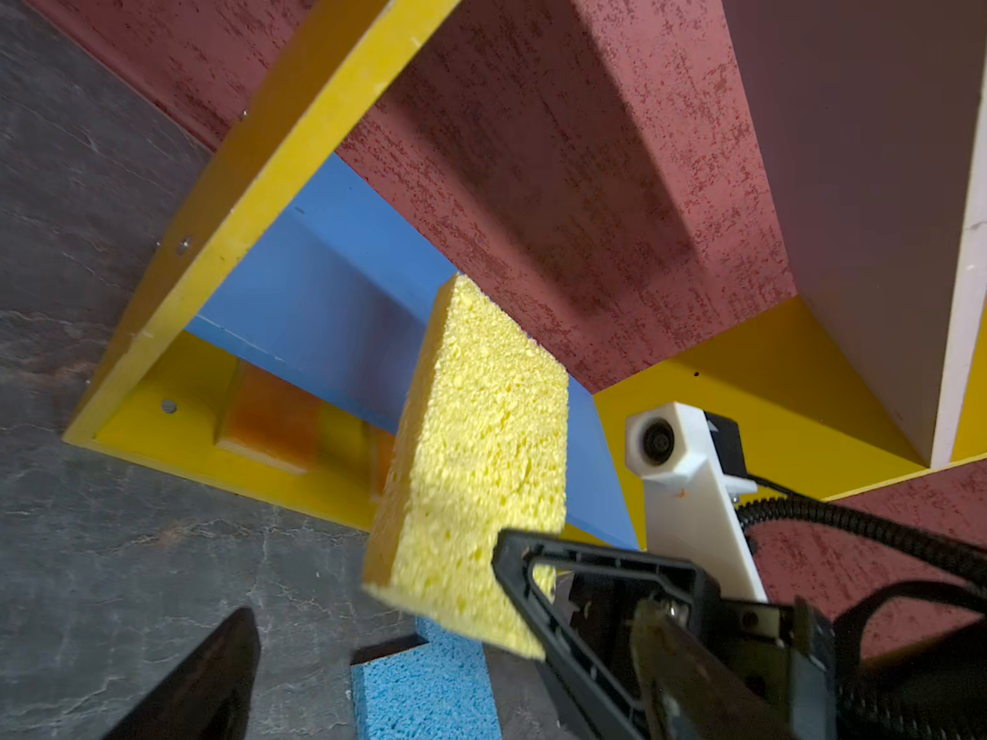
the yellow sponge at [478, 466]/the blue board at [319, 308] closer to jaws: the yellow sponge
